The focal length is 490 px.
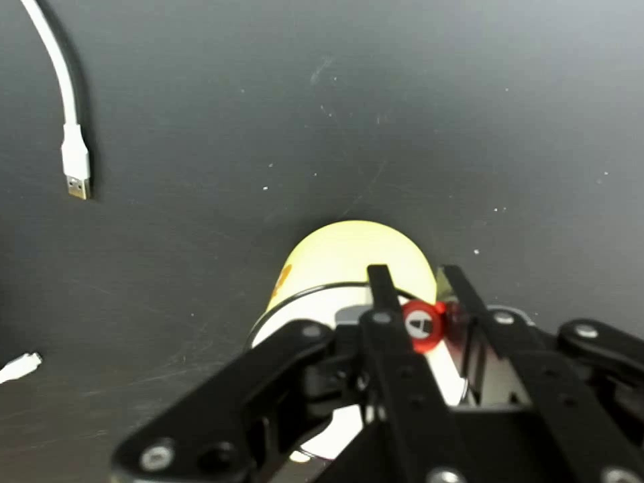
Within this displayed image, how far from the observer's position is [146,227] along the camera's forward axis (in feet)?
0.936

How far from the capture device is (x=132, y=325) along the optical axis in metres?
0.314

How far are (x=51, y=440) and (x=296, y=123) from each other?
29.8cm

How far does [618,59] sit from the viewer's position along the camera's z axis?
231 mm

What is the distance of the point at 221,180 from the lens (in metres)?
0.270

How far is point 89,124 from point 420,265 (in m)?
0.190

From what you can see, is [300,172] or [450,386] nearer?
[450,386]

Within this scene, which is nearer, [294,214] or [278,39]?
[278,39]

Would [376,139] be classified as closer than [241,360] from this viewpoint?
No

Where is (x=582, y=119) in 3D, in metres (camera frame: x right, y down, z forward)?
(0.129, -0.061, 0.243)

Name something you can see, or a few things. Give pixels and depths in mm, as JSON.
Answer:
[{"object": "marker", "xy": [423, 324], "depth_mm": 157}]

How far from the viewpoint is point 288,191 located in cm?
27.0

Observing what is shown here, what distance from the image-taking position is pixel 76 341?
323 millimetres

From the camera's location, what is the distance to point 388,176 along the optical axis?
10.32 inches

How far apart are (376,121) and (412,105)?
19 mm

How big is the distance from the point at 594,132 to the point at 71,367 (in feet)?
1.136

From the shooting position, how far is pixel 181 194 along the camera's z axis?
0.902ft

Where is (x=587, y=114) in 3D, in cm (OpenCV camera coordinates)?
(13.1, -6.3, 24.2)
